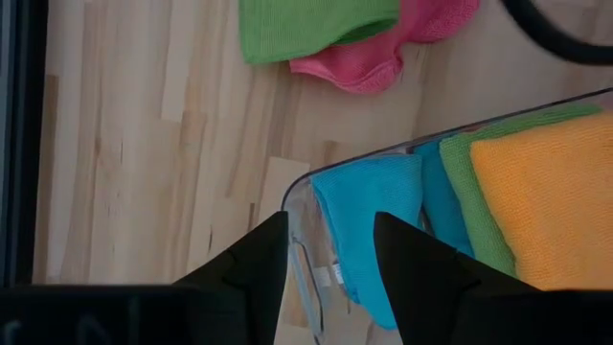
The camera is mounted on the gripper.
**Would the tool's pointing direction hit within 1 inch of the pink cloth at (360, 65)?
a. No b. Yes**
a.

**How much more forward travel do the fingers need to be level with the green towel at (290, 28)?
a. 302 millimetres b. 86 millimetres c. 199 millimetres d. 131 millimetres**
c.

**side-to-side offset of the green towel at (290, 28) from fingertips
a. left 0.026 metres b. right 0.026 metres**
a.

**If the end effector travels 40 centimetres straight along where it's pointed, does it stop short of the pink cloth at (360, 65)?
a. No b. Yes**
a.

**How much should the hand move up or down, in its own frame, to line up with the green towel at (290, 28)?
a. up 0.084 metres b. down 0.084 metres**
a.

